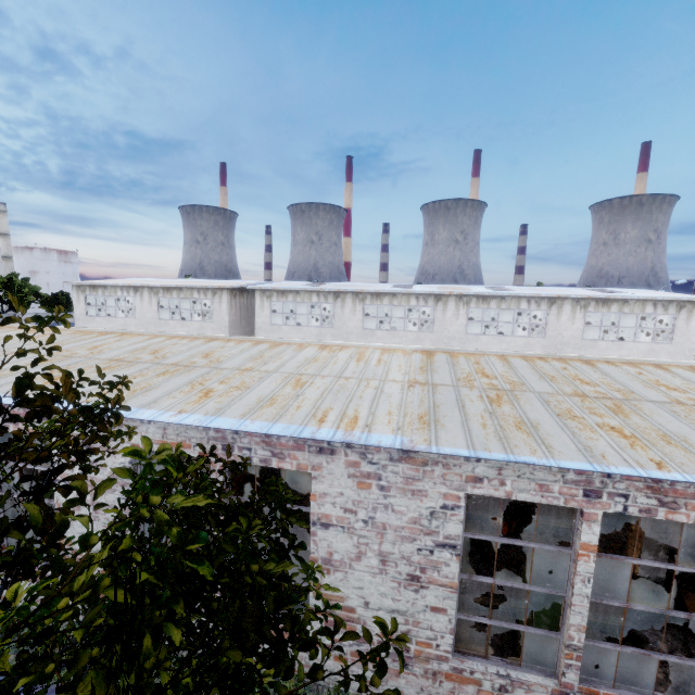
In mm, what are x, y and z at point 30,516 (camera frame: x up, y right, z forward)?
(-835, -1566, 1719)

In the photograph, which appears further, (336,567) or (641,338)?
(641,338)

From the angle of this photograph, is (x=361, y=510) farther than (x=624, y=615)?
No

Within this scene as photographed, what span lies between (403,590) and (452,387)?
414cm

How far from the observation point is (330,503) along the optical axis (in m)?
6.12

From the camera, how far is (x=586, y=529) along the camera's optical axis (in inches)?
209

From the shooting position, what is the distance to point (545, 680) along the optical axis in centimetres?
581

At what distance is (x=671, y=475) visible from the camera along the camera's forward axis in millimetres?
4832

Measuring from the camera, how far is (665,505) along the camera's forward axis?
198 inches

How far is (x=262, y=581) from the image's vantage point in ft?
7.14

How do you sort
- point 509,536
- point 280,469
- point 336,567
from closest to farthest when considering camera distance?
point 336,567
point 509,536
point 280,469

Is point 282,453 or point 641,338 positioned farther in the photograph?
point 641,338

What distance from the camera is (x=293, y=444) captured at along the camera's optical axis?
20.1ft

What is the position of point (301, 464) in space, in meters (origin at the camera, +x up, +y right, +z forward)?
(-2.06, -0.82, 6.14)

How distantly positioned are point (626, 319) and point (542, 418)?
33.2 m

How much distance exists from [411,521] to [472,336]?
74.4 feet

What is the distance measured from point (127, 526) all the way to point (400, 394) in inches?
243

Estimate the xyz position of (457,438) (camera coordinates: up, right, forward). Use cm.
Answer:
(-151, 184, 579)

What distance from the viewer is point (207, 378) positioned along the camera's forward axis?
8531 millimetres

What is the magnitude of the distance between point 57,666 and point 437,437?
4.99 m

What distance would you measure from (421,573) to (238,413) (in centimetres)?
432

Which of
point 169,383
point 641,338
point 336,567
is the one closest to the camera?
point 336,567

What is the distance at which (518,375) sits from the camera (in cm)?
891
